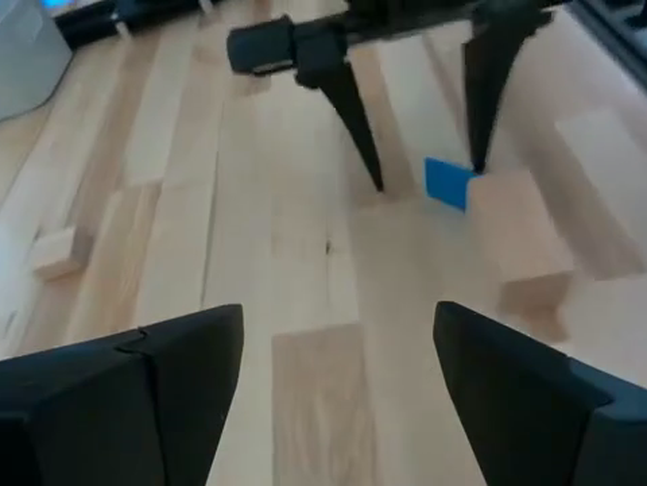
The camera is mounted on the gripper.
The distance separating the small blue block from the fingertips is 15.3 cm.
